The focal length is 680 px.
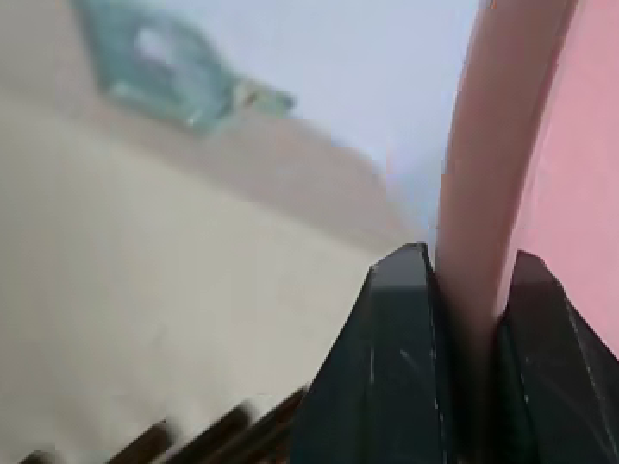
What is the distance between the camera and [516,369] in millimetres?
66

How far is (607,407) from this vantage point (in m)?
0.064

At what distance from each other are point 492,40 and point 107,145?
388mm

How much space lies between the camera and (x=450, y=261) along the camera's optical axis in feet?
0.248

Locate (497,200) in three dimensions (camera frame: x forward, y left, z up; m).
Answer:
(0.069, -0.020, 0.003)

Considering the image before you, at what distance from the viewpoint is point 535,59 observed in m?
0.064

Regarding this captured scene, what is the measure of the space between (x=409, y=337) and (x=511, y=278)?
0.52 inches

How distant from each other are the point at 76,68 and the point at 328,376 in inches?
17.49

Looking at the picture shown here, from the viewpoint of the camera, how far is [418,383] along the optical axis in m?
0.065

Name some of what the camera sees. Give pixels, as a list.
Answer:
- clear plastic bag (164,66)

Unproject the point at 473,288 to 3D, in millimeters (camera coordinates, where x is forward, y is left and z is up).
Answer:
(73, -18, -6)

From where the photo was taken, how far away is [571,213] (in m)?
0.124

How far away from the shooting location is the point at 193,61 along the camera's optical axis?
56.5cm

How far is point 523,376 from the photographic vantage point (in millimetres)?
65
